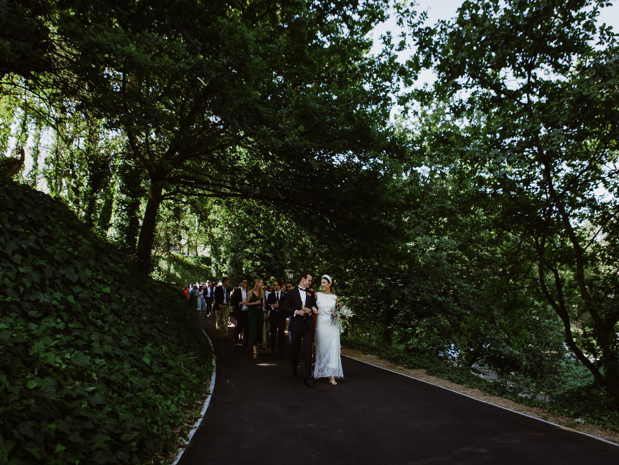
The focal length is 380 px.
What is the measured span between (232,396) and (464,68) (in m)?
9.70

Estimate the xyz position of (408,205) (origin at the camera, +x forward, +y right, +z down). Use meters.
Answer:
(10.58, 2.76, -0.76)

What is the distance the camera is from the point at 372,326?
17.2 metres

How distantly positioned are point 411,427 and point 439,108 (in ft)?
80.3

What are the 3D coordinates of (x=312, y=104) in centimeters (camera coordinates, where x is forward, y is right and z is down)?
(821, 5, -278)

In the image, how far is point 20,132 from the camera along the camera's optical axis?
12993 mm

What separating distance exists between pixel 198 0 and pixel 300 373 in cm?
902

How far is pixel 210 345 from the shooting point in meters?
12.2

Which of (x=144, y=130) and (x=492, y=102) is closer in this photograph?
(x=144, y=130)

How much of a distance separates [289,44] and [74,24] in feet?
15.6

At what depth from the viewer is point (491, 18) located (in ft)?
30.0

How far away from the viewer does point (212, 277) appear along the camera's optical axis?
130 feet

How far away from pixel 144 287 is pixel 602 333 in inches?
419

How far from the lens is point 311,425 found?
5454 millimetres

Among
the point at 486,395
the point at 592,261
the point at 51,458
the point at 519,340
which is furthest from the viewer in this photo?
the point at 519,340

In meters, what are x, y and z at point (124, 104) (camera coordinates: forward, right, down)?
(7.14, -3.51, -2.44)

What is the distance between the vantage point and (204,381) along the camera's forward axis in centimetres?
790

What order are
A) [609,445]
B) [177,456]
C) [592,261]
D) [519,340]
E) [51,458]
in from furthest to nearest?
[519,340] > [592,261] > [609,445] > [177,456] > [51,458]

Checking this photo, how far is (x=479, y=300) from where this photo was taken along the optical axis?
44.9 feet

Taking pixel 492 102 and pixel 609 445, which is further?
pixel 492 102

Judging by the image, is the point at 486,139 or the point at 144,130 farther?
the point at 486,139

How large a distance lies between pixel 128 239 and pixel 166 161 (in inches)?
370

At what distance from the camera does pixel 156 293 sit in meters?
9.45
